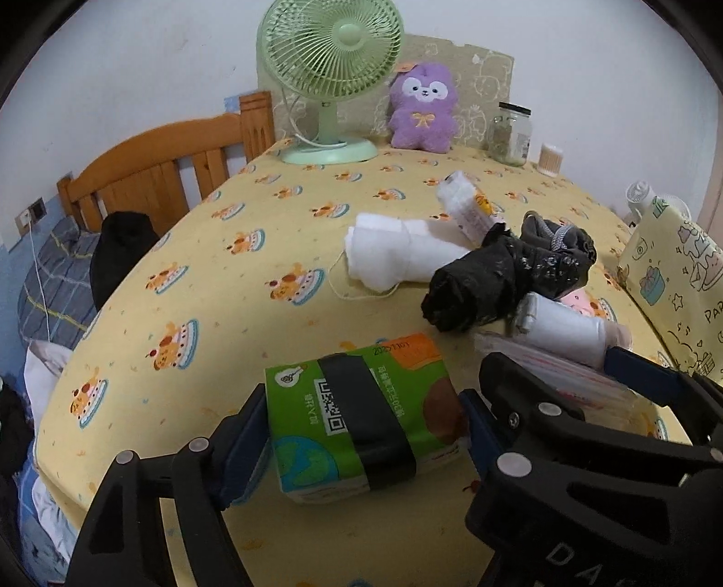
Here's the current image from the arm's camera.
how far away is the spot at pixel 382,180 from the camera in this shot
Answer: Somewhere near 345 mm.
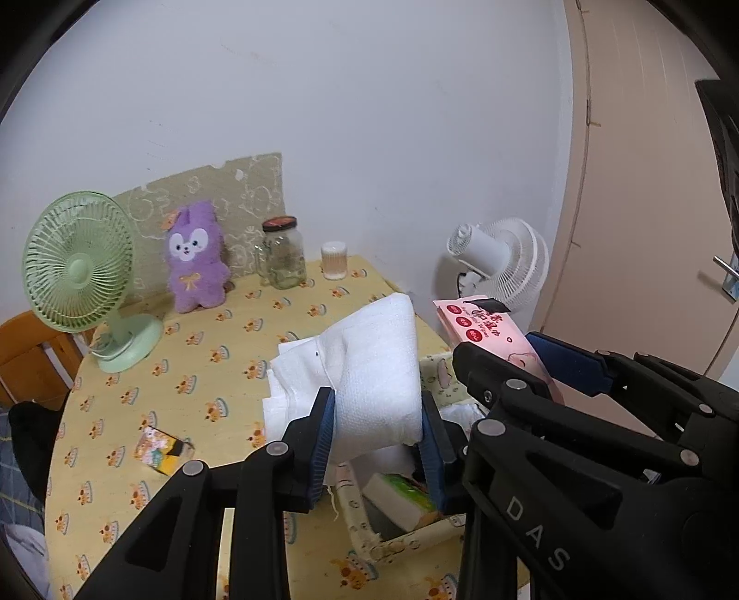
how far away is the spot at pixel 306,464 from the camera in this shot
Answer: Somewhere near 71 mm.
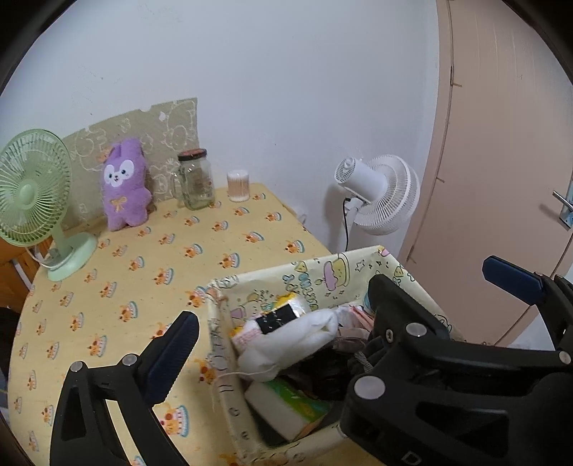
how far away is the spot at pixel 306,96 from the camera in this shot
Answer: Somewhere near 558 mm.
